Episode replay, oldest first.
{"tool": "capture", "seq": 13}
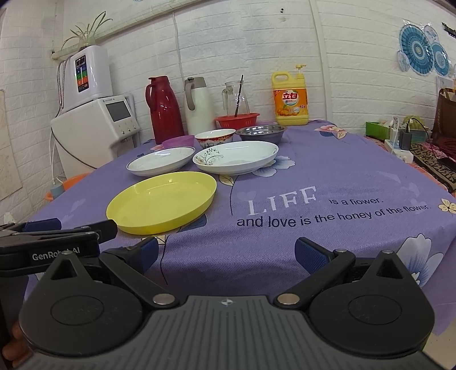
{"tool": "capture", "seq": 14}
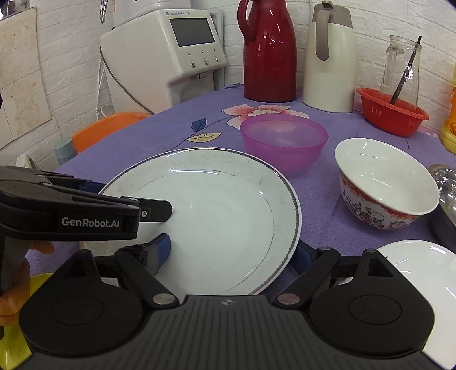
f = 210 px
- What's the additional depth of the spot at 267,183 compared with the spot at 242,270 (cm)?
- Around 4.4 cm, I think.
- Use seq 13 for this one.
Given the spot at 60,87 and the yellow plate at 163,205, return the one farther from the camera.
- The spot at 60,87 is further away.
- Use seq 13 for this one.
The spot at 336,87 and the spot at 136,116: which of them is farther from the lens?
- The spot at 136,116 is more distant.
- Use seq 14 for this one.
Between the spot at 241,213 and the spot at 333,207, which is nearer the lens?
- That's the spot at 241,213.
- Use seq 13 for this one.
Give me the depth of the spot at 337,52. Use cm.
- Approximately 76.2 cm.
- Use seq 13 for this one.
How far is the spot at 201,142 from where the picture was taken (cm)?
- Close to 53.4 cm.
